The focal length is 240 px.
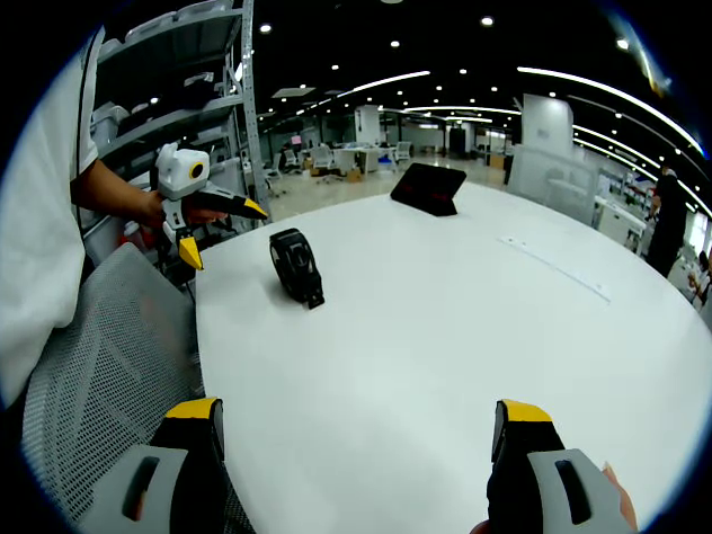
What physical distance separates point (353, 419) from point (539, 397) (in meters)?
0.186

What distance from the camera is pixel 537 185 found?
0.853m

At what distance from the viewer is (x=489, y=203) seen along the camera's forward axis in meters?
0.687

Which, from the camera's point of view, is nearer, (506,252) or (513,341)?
(513,341)

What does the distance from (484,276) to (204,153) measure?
46.2 cm

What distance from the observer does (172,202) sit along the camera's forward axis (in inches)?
10.01

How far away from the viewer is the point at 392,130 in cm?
537.4

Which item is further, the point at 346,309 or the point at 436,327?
the point at 346,309

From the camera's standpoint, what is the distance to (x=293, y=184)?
4414mm

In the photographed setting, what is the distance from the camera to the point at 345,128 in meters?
5.450

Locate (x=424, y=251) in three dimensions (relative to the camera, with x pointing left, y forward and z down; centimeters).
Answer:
(-12.1, 41.1, -2.8)

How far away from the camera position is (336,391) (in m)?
0.196

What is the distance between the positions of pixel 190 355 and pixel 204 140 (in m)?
2.037

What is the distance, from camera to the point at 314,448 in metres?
0.147

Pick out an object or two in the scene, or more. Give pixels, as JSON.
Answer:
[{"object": "grey mesh chair", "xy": [98, 368]}]

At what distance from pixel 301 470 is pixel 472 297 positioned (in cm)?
28.7

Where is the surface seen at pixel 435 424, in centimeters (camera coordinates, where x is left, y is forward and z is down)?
(-6.7, 16.0, 13.1)

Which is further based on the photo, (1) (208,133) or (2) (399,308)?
(1) (208,133)
